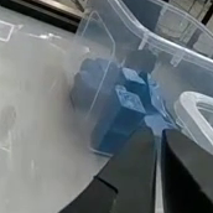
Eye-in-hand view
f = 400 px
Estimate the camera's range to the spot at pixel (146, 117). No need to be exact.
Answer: The spot at pixel (146, 117) sits about 435 mm away.
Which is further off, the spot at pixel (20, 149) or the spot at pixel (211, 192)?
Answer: The spot at pixel (20, 149).
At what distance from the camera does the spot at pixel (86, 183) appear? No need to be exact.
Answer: That's 388 mm.
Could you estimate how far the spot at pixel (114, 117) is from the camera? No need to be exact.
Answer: I'd estimate 426 mm.
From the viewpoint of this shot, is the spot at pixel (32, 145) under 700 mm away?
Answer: yes
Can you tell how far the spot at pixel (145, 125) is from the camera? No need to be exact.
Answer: Somewhere near 438 mm.
